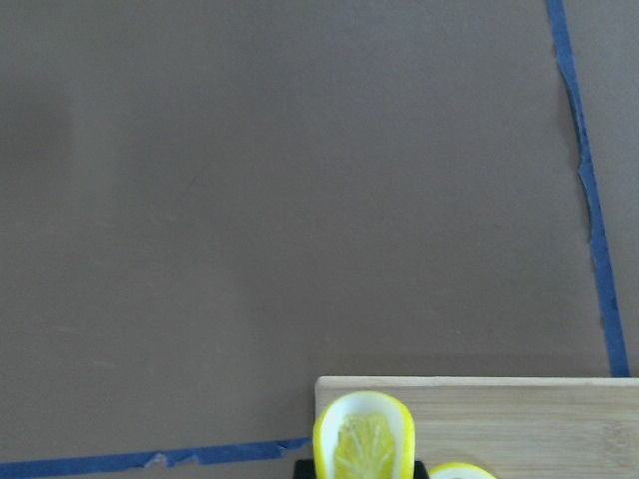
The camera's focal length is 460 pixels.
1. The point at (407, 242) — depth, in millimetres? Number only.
274
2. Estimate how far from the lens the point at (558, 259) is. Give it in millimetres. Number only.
267
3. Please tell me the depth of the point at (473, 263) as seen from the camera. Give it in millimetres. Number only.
270
